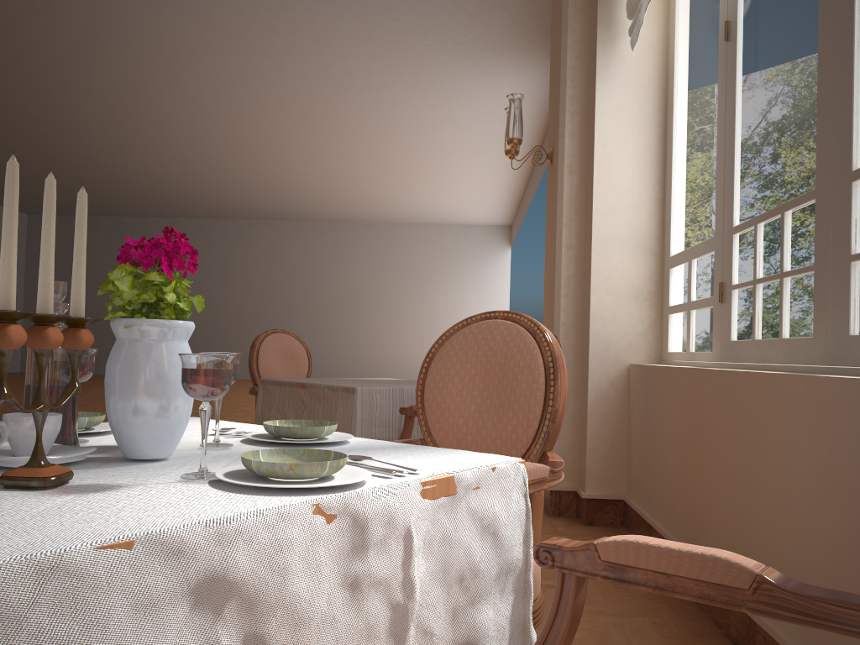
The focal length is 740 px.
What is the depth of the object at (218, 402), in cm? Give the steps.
Edges: (221, 351), (221, 448)
True size ≈ 13.9 cm
Size in the image = 448 - 351 = 97 px
Depth = focal length * true size / size in the image = 740 * 13.9 / 97 = 106.0 cm
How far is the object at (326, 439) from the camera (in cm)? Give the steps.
Edges: (245, 437), (353, 437)
True size ≈ 17.2 cm
Size in the image = 353 - 245 = 108 px
Depth = focal length * true size / size in the image = 740 * 17.2 / 108 = 117.9 cm
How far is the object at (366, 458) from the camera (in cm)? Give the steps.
Edges: (347, 458), (418, 469)
True size ≈ 9.0 cm
Size in the image = sqrt((418 - 347)^2 + (469 - 458)^2) = 72 px
Depth = focal length * true size / size in the image = 740 * 9.0 / 72 = 92.5 cm
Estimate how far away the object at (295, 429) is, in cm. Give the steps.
Edges: (263, 427), (337, 427)
True size ≈ 11.7 cm
Size in the image = 337 - 263 = 74 px
Depth = focal length * true size / size in the image = 740 * 11.7 / 74 = 117.0 cm
